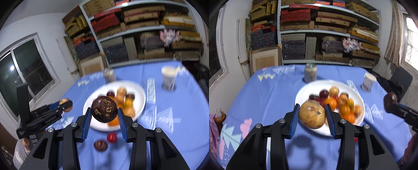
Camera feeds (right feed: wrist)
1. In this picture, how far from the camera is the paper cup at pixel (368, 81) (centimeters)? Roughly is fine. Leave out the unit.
33
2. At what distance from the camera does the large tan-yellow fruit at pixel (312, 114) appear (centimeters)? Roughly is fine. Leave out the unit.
10
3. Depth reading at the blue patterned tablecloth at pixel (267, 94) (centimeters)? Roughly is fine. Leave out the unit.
33
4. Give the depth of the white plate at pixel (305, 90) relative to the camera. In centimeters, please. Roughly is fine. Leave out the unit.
32
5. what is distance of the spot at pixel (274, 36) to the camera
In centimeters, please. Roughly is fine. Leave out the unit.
106
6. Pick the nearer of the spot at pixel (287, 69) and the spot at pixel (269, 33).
spot at pixel (287, 69)
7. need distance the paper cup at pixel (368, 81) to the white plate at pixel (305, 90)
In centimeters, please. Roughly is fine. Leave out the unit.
31
